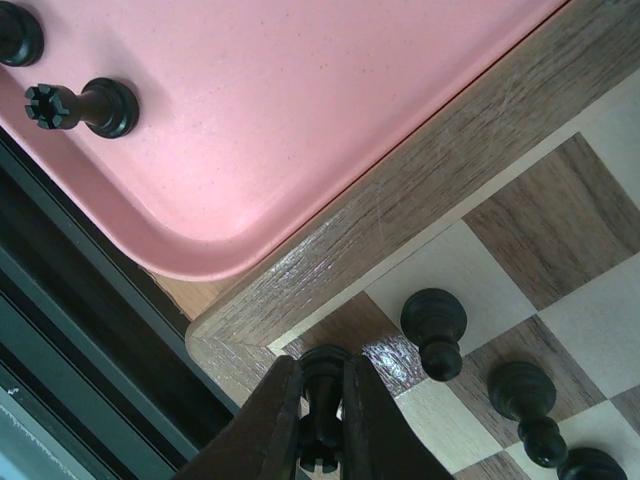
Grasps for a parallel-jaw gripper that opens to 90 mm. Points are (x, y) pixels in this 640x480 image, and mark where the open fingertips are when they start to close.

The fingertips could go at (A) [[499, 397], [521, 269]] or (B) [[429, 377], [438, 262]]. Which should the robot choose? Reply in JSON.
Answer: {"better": "B", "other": "misses"}

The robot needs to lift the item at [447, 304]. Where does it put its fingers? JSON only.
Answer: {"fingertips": [[419, 382], [446, 257]]}

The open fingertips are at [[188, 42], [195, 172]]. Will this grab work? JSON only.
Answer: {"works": false, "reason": "misses"}

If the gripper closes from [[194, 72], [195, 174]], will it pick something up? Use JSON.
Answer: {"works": false, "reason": "misses"}

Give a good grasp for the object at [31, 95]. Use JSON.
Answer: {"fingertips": [[96, 46], [116, 170]]}

